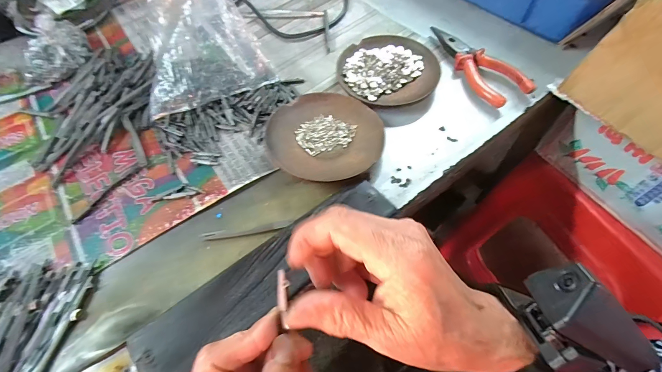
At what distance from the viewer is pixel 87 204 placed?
311mm

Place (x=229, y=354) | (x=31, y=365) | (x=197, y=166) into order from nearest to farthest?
1. (x=229, y=354)
2. (x=31, y=365)
3. (x=197, y=166)

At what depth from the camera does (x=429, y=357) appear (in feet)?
0.53

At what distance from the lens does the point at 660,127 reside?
0.29 metres

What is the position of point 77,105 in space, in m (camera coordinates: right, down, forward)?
(-0.277, -0.088, 0.357)

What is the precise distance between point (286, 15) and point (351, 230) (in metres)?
0.41

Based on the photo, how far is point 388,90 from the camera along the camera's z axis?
1.186ft

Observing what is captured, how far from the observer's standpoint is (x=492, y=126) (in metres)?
0.34

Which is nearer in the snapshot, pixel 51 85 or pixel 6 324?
pixel 6 324

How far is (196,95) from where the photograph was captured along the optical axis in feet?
1.12

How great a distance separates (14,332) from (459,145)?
403 mm

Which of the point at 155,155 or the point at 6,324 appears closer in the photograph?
the point at 6,324

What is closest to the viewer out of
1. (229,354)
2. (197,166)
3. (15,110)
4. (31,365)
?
(229,354)

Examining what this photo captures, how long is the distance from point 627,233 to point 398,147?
1.103 feet

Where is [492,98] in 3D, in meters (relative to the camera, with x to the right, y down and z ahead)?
(0.172, -0.093, 0.349)

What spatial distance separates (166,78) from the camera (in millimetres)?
339

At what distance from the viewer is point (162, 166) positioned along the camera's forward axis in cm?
32.9

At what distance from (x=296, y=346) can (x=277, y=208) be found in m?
0.14

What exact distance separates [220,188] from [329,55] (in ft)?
0.73

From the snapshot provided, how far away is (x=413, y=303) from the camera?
0.15 meters

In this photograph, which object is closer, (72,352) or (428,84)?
(72,352)

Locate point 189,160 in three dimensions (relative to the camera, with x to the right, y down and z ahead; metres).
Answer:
(-0.144, -0.026, 0.330)

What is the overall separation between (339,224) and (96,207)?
0.892ft
